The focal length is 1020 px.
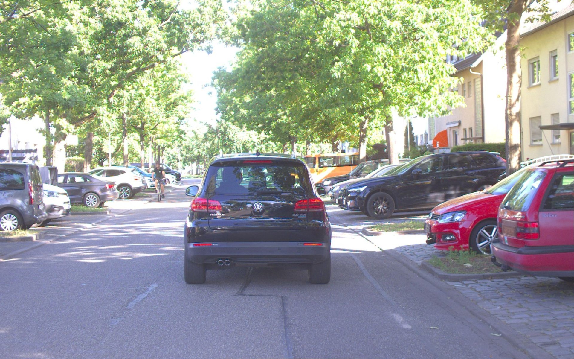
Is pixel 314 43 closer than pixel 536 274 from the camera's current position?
No

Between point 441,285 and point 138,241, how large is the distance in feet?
33.7

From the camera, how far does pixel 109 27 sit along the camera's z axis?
140 ft

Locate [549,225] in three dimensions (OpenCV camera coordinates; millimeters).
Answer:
(2803, 526, 10853)

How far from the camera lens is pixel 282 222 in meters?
11.8

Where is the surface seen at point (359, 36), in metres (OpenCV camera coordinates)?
(2.76, -5.11, 37.93)

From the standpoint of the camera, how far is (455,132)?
6758cm

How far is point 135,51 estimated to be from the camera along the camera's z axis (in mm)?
44364

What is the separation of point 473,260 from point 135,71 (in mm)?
32877

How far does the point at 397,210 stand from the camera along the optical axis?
2741 centimetres

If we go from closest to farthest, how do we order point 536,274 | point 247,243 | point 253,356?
point 253,356 < point 536,274 < point 247,243

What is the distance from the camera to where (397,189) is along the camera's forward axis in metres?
27.1

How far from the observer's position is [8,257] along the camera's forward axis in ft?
66.5

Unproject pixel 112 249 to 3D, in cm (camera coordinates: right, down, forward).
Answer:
(-349, 148, 2076)

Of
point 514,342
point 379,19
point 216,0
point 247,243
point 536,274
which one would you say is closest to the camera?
point 514,342

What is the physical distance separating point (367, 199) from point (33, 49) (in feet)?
30.5

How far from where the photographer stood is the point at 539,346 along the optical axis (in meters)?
8.96

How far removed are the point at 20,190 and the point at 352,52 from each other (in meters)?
18.2

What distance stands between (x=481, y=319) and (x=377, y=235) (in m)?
11.4

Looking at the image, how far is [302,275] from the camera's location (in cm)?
1245

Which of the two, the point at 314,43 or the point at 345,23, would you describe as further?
the point at 314,43

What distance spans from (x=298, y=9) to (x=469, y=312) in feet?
123

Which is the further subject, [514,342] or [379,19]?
[379,19]
